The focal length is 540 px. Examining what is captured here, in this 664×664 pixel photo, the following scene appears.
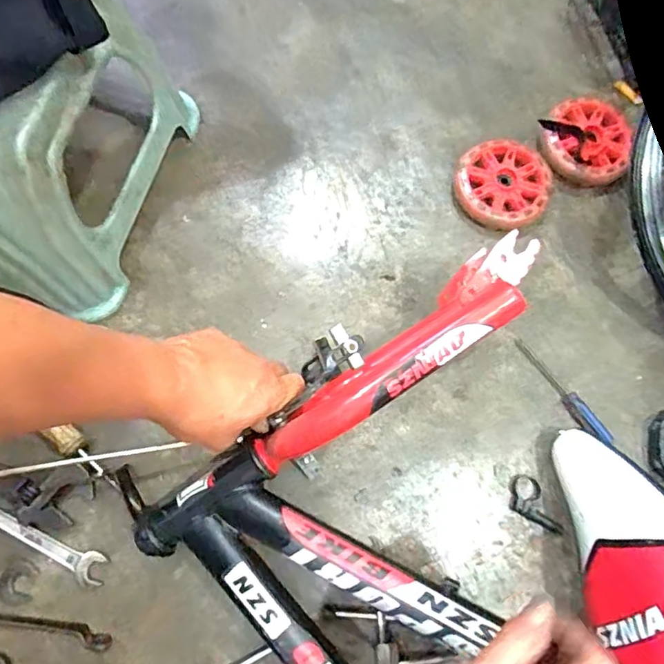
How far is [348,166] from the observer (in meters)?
0.595

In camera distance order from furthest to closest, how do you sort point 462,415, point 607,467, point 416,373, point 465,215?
point 465,215
point 462,415
point 607,467
point 416,373

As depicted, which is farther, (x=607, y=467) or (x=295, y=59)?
(x=295, y=59)

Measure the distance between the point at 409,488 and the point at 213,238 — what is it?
0.323m

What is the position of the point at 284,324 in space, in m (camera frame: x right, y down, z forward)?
(-0.049, -0.008, 0.545)

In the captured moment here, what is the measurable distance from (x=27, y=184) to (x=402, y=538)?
423mm

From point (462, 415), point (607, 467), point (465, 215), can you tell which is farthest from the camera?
point (465, 215)

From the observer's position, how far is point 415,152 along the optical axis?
0.599 metres

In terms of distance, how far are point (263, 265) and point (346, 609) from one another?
0.337 m

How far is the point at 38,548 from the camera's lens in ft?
1.556

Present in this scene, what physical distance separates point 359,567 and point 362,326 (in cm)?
22.7

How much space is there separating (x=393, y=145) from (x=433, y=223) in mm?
103

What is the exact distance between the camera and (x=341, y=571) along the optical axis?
423 mm

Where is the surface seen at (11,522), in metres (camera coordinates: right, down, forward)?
(-0.287, 0.170, 0.479)

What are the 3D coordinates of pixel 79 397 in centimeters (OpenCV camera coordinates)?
(-13.6, 3.5, 28.8)

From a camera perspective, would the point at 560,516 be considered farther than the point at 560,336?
No

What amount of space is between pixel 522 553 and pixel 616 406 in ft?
0.562

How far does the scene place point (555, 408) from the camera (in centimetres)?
52.4

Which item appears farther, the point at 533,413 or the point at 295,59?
the point at 295,59

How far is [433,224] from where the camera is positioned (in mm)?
578

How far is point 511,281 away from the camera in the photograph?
1.323 feet

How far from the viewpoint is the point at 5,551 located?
0.475m

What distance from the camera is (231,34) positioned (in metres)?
0.649
